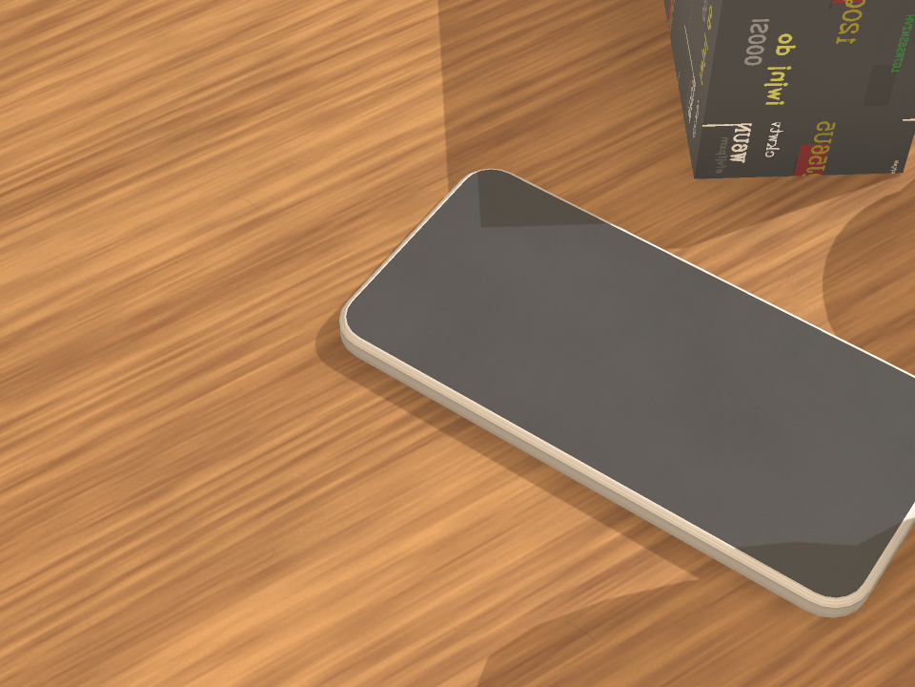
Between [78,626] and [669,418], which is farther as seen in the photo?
[669,418]

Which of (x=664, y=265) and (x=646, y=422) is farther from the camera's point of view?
(x=664, y=265)

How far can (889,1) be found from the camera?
481 mm

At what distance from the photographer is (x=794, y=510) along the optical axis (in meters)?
0.454

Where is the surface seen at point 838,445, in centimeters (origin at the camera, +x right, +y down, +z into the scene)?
(9.9, 2.6, 46.6)

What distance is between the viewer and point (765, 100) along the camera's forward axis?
50.9 centimetres

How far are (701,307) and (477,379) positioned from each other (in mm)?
67

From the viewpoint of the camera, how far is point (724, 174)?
532 millimetres

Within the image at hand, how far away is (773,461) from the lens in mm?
463

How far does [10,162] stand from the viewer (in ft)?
1.763

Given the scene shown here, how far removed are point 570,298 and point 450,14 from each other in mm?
128

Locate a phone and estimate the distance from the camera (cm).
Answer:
(651, 385), 47.8 cm

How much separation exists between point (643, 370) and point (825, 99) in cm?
9.8

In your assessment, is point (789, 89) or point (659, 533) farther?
point (789, 89)

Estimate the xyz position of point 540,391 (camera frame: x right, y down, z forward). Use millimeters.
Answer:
(22, 13, 476)

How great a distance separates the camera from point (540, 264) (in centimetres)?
50.3

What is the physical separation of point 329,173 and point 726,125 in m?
0.118

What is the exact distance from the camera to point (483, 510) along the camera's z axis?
463mm
